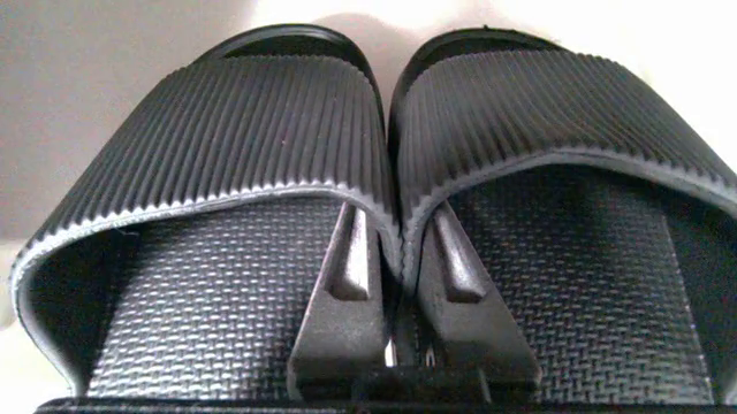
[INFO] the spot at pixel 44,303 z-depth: 10.7 centimetres
